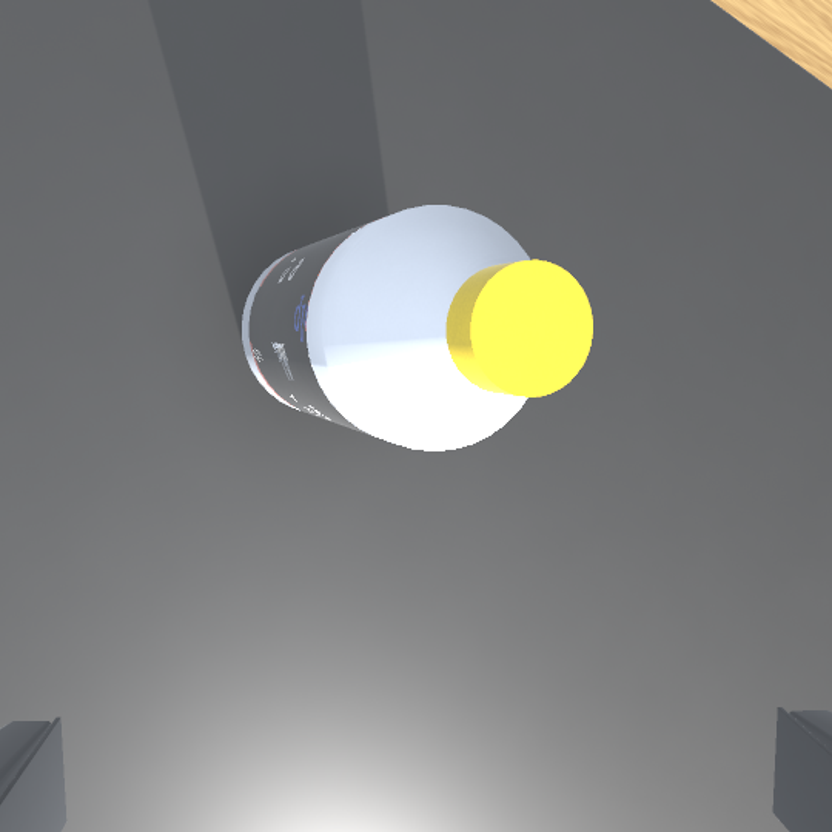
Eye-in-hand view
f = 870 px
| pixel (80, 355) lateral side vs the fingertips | Left |
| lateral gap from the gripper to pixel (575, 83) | Right 89mm |
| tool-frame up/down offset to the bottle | Up 59mm |
